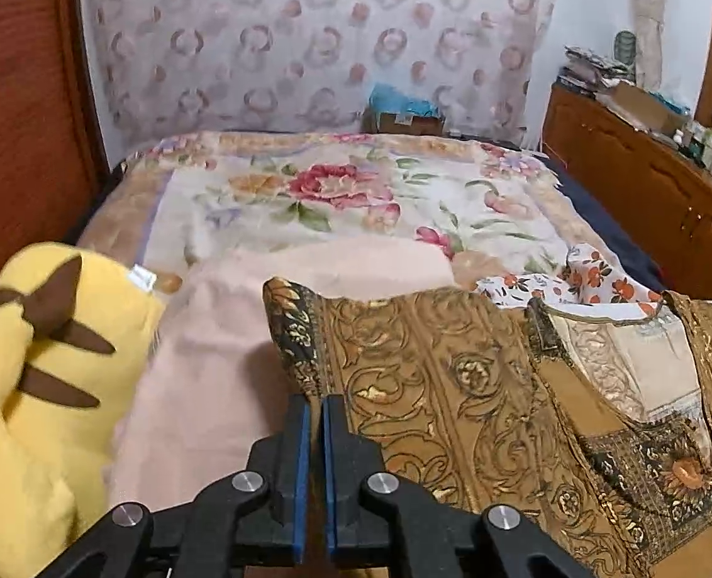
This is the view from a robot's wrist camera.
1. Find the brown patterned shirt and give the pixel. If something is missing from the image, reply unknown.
(485, 394)
